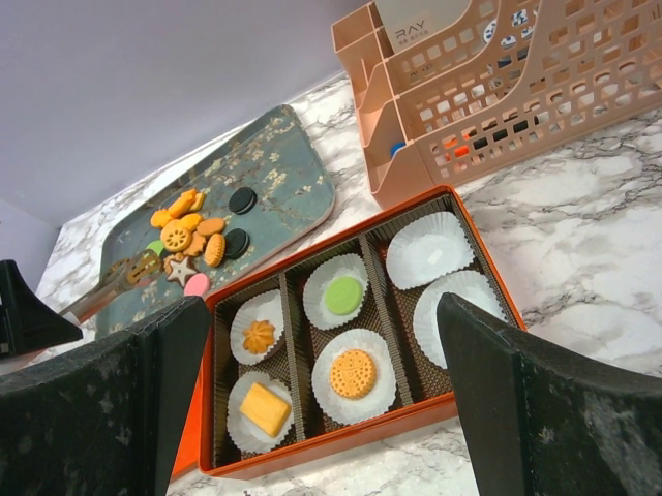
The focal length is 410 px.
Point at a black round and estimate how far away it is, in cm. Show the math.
Position in the image: (244, 198)
Endpoints: (232, 211), (252, 190)
Size in the image = sqrt((252 - 232)**2 + (211 - 190)**2) = 29 px
Actual size ~ 4.5 cm
Distance from the camera = focal length * actual size / size in the image = 410 * 4.5 / 29 = 63.6 cm
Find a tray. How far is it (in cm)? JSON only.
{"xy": [217, 462], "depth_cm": 39.0}
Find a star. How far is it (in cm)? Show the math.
Position in the image: (182, 273)
Endpoints: (171, 280), (190, 260)
Size in the image = sqrt((190 - 171)**2 + (280 - 260)**2) = 28 px
Actual size ~ 4.3 cm
Distance from the camera = focal length * actual size / size in the image = 410 * 4.3 / 28 = 63.0 cm
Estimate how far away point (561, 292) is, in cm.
35.9
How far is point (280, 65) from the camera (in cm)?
69.7
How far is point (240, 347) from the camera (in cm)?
48.6
